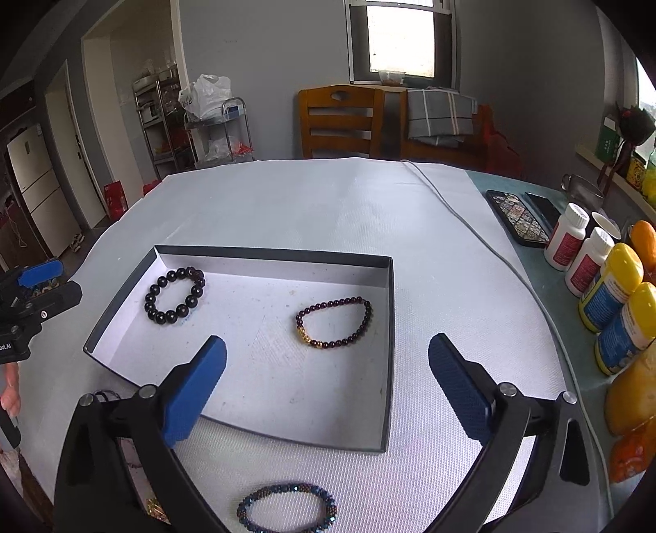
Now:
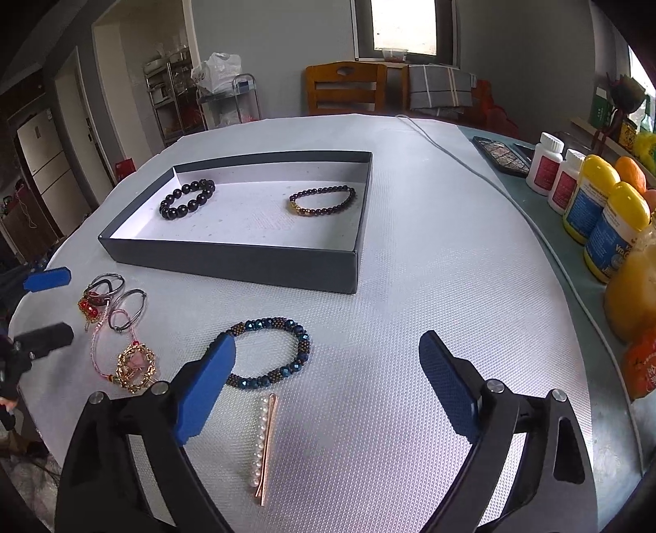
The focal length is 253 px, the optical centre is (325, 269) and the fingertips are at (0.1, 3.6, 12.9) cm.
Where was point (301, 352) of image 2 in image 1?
[329, 516]
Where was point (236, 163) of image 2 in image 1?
[229, 254]
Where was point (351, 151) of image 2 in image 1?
[366, 255]
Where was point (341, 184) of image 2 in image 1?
[354, 294]
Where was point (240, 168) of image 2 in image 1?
[234, 260]
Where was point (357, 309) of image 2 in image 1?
[386, 469]
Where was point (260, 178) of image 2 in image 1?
[257, 272]
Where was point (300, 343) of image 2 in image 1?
[328, 508]
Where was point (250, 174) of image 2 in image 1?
[246, 266]
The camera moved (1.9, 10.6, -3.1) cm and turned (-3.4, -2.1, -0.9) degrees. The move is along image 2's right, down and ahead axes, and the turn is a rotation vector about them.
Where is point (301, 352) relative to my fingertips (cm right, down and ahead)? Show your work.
Match in image 1: (329, 516)
Lens distortion: too large to triangulate
Depth ~ 14.5 cm
Right of the camera ~ -1.4 cm
Down from the camera ~ 5.0 cm
From the fingertips = (right, down, depth) - fingertips = (-1.4, 5.0, 14.5) - (0.1, 3.6, 12.9) = (-1.5, 1.4, 1.6) cm
Between the fingers? maybe
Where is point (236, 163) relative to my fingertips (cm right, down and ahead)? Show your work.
Match in image 1: (229, 254)
Lens distortion: too large to triangulate
Depth ~ 29.5 cm
Right of the camera ~ -11.6 cm
Down from the camera ~ -13.8 cm
From the fingertips = (right, down, depth) - fingertips = (-11.6, -13.8, 29.5) - (0.1, 3.6, 12.9) = (-11.7, -17.4, 16.6) cm
Between the fingers? no
